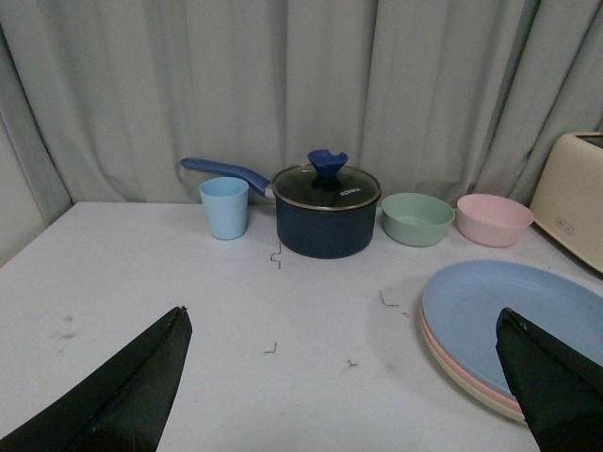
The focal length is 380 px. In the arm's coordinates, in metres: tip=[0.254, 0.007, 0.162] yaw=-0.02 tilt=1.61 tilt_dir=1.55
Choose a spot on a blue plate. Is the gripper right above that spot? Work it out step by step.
Blue plate: pixel (465, 296)
Spot straight below the gripper: below the picture
Error right in the picture ≈ 0.211 m
Error up in the picture ≈ 0.303 m
Picture right, in the arm's axes = (cos(yaw), sin(yaw)) = (cos(-0.02), sin(-0.02)) = (1.000, -0.020)
Picture up, in the arm's axes = (-sin(yaw), cos(yaw)) = (0.020, 1.000)
Move = error right · picture right + error up · picture up = 0.211 · (1.000, -0.020) + 0.303 · (0.020, 1.000) = (0.217, 0.299) m
Goal = tip + move = (0.254, 0.007) + (0.217, 0.299) = (0.471, 0.306) m
Length of the move = √(0.217² + 0.299²) = 0.369 m
Lined up (within 0.02 m)? 0.369 ≥ 0.02, so no
